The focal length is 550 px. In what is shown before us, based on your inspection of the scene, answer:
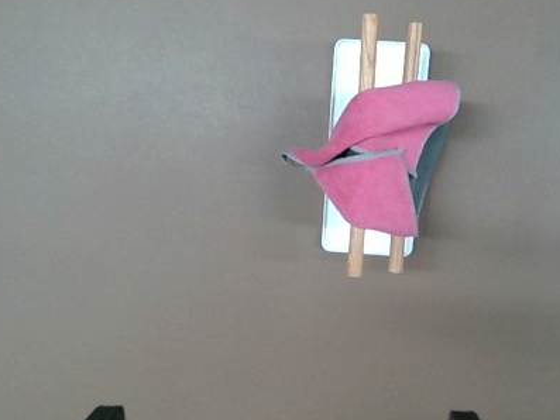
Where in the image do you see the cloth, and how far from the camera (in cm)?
(375, 150), 50.1 cm

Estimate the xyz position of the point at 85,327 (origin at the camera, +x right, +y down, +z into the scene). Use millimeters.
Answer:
(-242, 148, 695)

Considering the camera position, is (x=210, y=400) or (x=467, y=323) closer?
(x=467, y=323)

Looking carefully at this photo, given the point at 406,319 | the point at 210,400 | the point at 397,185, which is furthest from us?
the point at 210,400

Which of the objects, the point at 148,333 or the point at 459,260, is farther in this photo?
the point at 148,333

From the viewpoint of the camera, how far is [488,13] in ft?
1.950

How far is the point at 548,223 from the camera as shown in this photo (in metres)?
0.609

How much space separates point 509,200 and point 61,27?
55.5cm

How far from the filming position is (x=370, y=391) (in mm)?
657

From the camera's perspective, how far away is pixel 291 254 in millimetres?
652

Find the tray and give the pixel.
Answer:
(336, 212)

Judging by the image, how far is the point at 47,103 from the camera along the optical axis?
670 mm

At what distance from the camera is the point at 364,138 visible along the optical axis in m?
0.499

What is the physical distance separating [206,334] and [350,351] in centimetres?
17.8

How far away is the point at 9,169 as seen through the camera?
2.248 ft

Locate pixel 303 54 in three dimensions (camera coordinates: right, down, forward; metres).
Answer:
(0.028, -0.175, 0.625)

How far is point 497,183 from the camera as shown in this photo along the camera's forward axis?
0.612 metres

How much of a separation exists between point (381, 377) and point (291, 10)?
443mm

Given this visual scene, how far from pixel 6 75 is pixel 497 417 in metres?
0.718
